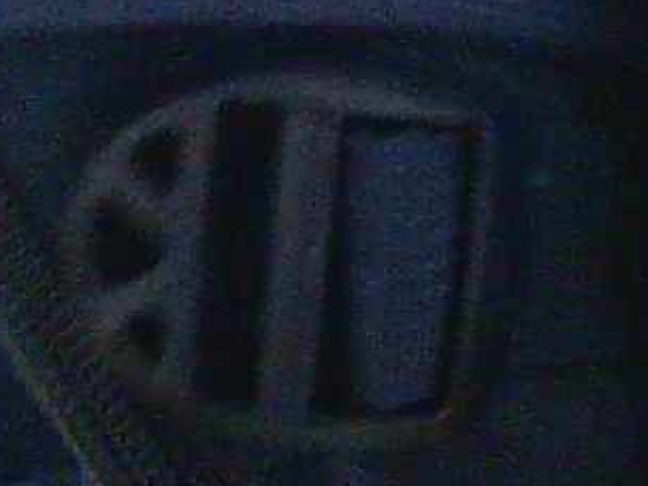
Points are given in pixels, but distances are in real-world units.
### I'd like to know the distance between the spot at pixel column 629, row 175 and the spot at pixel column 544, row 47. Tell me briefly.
1.7 cm or so.

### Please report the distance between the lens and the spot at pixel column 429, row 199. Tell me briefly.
Close to 8.3 cm.

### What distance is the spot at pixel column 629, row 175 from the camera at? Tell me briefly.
Roughly 9.0 cm from the viewpoint.

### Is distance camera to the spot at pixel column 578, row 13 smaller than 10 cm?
Yes.

